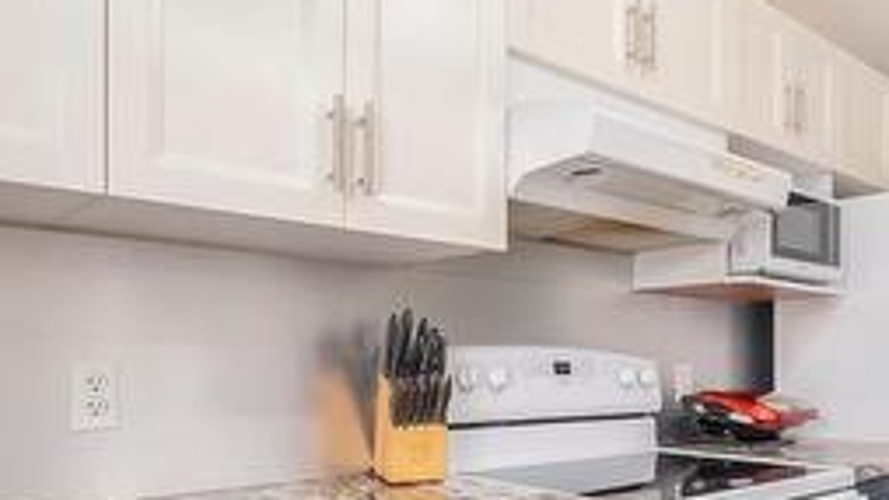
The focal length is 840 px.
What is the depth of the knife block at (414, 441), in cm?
163.8
